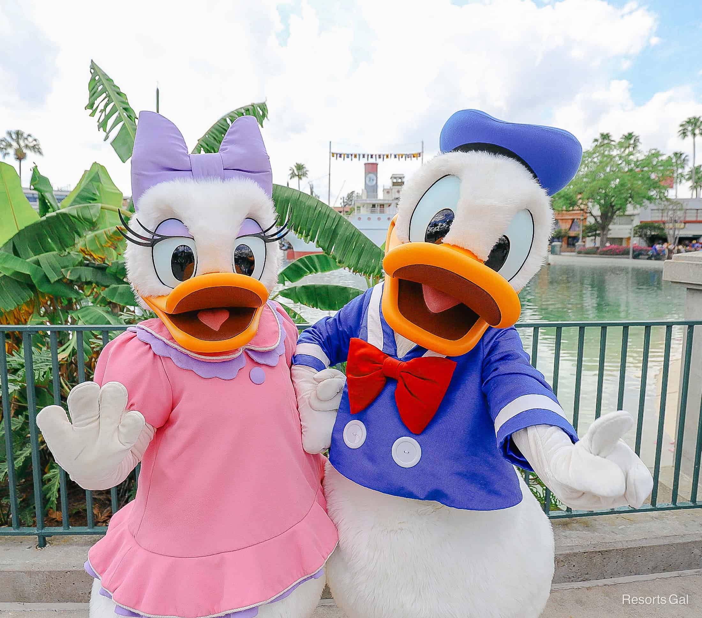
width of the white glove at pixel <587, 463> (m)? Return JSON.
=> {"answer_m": 0.231}
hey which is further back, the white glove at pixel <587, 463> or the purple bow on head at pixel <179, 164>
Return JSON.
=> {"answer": "purple bow on head"}
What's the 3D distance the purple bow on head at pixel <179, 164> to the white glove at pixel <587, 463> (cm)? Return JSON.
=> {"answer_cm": 136.2}
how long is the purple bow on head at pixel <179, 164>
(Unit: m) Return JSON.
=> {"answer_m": 0.393}
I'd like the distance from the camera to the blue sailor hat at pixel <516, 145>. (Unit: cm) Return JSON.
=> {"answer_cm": 184.8}
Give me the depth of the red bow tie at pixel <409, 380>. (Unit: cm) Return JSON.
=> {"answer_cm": 185.4}
